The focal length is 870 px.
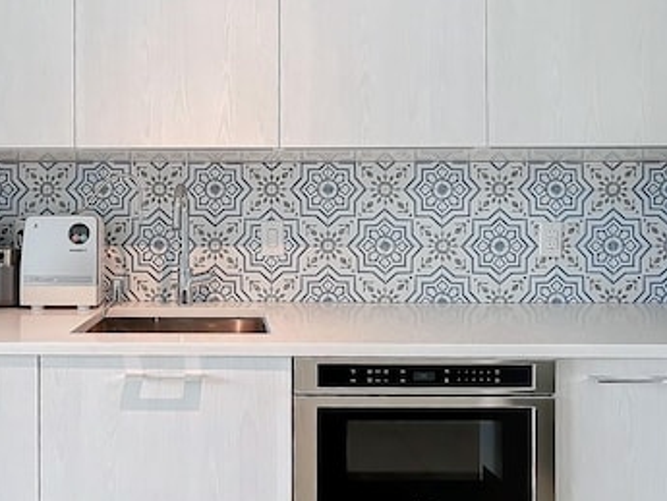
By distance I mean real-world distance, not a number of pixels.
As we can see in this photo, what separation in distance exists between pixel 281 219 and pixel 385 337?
2.75ft

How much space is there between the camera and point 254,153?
2548mm

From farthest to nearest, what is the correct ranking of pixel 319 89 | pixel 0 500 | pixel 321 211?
pixel 321 211
pixel 319 89
pixel 0 500

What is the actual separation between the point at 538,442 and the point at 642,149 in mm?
958

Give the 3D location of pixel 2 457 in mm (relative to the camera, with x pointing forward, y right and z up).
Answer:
(1957, -761, -478)

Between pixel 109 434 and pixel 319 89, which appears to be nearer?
pixel 109 434

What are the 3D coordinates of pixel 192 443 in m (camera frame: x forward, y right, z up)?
(2.00, -0.32, -0.44)

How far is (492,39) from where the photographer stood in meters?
2.45

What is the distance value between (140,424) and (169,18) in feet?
3.64

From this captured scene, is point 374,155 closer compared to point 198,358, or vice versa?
point 198,358

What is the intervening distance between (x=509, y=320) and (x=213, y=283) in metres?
0.93

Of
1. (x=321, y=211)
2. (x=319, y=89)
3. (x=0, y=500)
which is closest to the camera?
(x=0, y=500)

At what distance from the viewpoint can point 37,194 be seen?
275cm

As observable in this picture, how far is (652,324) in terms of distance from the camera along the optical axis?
96.7 inches

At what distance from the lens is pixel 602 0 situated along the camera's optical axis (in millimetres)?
2471

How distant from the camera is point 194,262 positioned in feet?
9.22

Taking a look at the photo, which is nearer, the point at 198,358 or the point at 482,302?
the point at 198,358

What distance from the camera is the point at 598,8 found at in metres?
2.47

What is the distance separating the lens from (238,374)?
200 cm

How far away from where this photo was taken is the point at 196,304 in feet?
9.17

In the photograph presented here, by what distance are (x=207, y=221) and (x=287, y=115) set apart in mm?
570

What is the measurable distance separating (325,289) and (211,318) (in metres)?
0.41

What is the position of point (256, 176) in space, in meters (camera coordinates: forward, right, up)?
(2.82, -0.25, 0.24)
